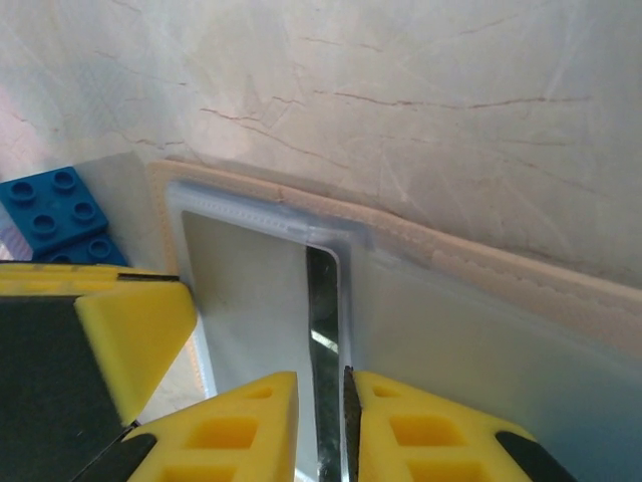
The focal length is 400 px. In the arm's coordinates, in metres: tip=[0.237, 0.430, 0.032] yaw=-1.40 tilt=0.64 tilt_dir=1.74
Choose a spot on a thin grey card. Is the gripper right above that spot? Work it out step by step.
Thin grey card: pixel (255, 307)
Where the gripper would land: (336, 376)
Gap right in the picture ≈ -0.027 m
Gap up in the picture ≈ 0.009 m
Picture right, in the arm's axes = (cos(yaw), sin(yaw)) = (cos(-1.40), sin(-1.40)) = (0.170, -0.985)
Picture up, in the arm's axes = (-sin(yaw), cos(yaw)) = (0.985, 0.170)
Move = gap right × picture right + gap up × picture up = -0.027 × (0.170, -0.985) + 0.009 × (0.985, 0.170) = (0.004, 0.028) m
New position = tip + move = (0.237, 0.430) + (0.004, 0.028) = (0.241, 0.458) m
Distance to move = √(0.004² + 0.028²) = 0.028 m
Lined up (within 0.02 m)? 0.028 ≥ 0.02, so no
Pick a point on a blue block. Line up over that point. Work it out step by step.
Blue block: pixel (55, 206)
Where the gripper would land: (336, 376)
Gap right in the picture ≈ -0.142 m
Gap up in the picture ≈ 0.015 m
Picture right, in the arm's axes = (cos(yaw), sin(yaw)) = (cos(-1.40), sin(-1.40)) = (0.170, -0.985)
Picture up, in the arm's axes = (-sin(yaw), cos(yaw)) = (0.985, 0.170)
Move = gap right × picture right + gap up × picture up = -0.142 × (0.170, -0.985) + 0.015 × (0.985, 0.170) = (-0.009, 0.142) m
New position = tip + move = (0.237, 0.430) + (-0.009, 0.142) = (0.228, 0.572) m
Distance to move = √((-0.009)² + 0.142²) = 0.142 m
Lined up already (within 0.02 m)? 0.142 ≥ 0.02, so no
